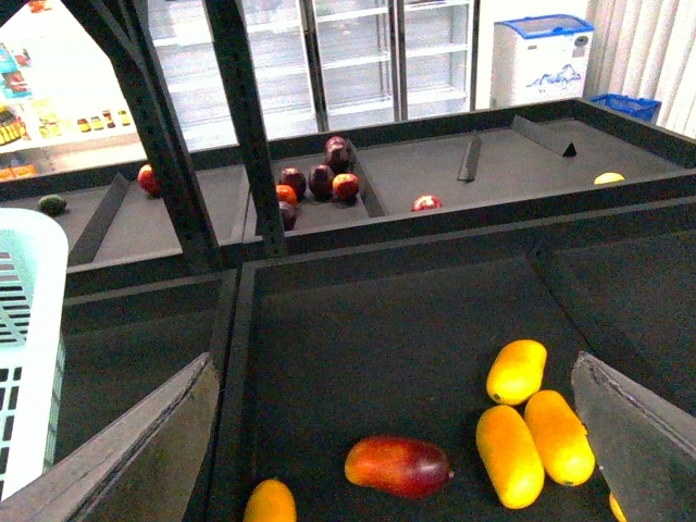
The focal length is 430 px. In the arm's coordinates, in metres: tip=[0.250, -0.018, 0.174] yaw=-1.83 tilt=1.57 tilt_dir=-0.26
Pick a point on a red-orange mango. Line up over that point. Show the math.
Red-orange mango: pixel (397, 464)
Spot straight below the gripper: below the picture
Gap right in the picture ≈ -0.002 m
Gap up in the picture ≈ 0.236 m
Picture right, in the arm's axes = (cos(yaw), sin(yaw)) = (cos(-1.83), sin(-1.83)) = (-0.256, -0.967)
Picture up, in the arm's axes = (-sin(yaw), cos(yaw)) = (0.967, -0.256)
Move = gap right * picture right + gap up * picture up = -0.002 * (-0.256, -0.967) + 0.236 * (0.967, -0.256) = (0.229, -0.058) m
Goal = tip + move = (0.250, -0.018) + (0.229, -0.058) = (0.479, -0.076) m
Distance to move = sqrt(0.229^2 + (-0.058)^2) = 0.236 m
Lined up before the move (within 0.02 m)? 0.236 >= 0.02, so no
